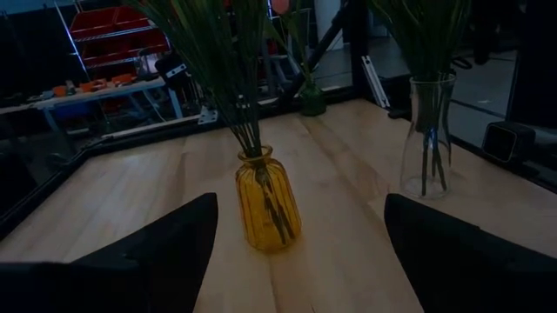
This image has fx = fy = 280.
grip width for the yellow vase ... 6.0 centimeters
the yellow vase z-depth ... 30.6 centimeters
